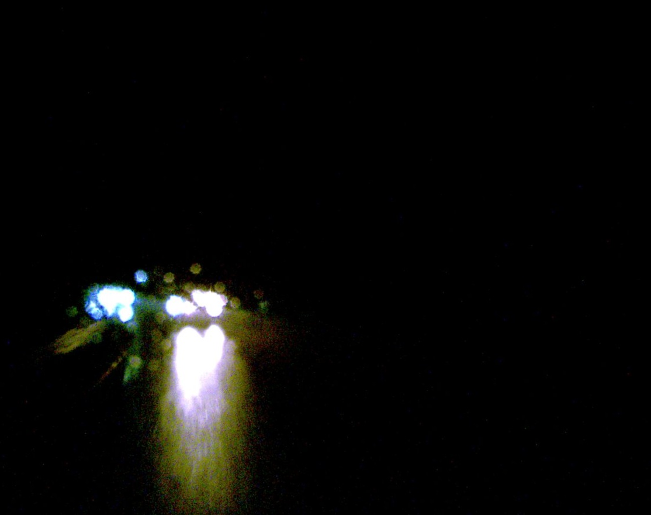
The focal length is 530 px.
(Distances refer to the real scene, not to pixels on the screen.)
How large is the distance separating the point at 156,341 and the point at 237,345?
3.08 metres

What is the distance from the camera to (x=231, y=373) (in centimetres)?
984

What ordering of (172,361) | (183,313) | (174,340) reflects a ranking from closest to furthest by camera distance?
(172,361) → (174,340) → (183,313)

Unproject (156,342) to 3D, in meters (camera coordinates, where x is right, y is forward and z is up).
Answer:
(-5.00, 15.33, -2.55)

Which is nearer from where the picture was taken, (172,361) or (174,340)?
(172,361)

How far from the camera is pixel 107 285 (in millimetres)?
74104

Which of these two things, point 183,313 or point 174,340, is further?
point 183,313

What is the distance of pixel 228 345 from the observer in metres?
14.3

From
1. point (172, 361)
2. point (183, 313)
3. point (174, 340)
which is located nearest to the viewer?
point (172, 361)

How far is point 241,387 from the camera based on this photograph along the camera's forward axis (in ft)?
28.1

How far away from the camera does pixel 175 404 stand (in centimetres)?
727

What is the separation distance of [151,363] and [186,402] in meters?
4.38

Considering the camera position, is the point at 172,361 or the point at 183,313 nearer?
the point at 172,361

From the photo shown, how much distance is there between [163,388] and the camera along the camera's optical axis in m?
8.45

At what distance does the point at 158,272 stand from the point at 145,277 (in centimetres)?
531

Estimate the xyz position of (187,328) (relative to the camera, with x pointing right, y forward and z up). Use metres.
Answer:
(-5.71, 21.70, -2.96)

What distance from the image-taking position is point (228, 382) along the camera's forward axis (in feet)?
29.4

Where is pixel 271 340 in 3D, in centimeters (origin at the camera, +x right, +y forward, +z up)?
(-156, 1568, -245)

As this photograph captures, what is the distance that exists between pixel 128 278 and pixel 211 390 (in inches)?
2304

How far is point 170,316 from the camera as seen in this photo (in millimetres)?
28159

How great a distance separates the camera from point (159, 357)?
39.8 feet

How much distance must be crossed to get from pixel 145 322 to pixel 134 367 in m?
14.2

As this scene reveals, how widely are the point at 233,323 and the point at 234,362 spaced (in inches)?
426
